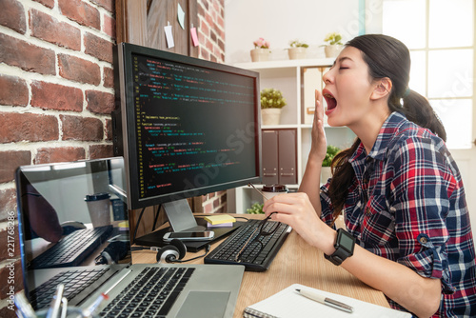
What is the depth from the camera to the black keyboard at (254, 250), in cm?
90.2
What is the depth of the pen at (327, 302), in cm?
62.9
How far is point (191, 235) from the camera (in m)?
1.049
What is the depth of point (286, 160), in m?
2.342
